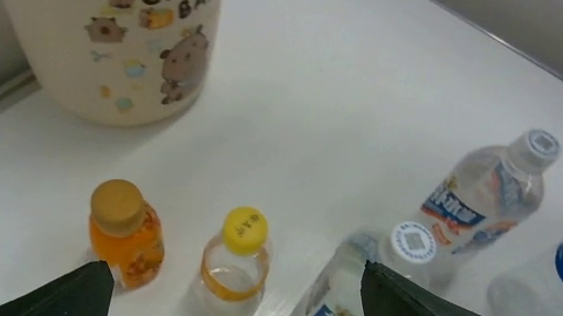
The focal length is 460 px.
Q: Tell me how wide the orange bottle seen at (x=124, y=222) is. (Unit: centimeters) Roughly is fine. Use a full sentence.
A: Edge to edge, the orange bottle seen at (x=124, y=222) spans 6 centimeters.
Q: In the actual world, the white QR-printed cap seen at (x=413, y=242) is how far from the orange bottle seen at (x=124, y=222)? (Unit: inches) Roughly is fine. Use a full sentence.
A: The real-world distance between the white QR-printed cap seen at (x=413, y=242) and the orange bottle seen at (x=124, y=222) is approximately 8 inches.
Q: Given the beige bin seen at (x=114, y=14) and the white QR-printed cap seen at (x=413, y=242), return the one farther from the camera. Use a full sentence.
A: Of the beige bin seen at (x=114, y=14) and the white QR-printed cap seen at (x=413, y=242), the one with the larger depth is the beige bin.
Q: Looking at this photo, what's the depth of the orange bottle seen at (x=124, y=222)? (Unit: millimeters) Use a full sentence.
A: The estimated depth of the orange bottle seen at (x=124, y=222) from the camera is 349 millimeters.
